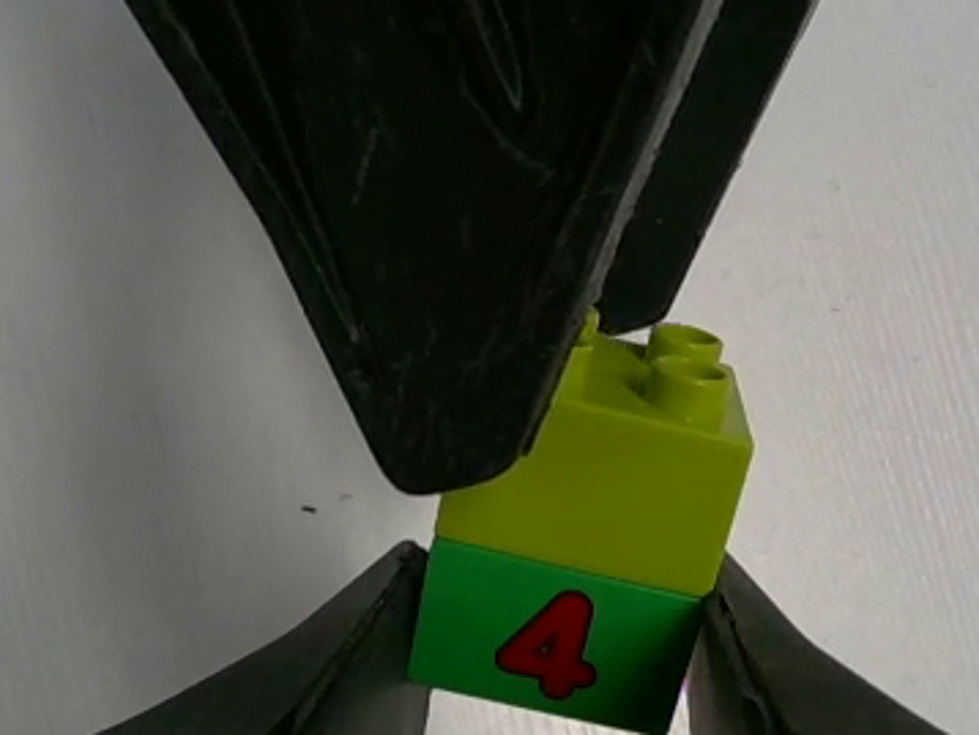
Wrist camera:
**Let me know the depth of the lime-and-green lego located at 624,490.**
I'd estimate 117 mm.

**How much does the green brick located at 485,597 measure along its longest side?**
Around 31 mm, longest side.

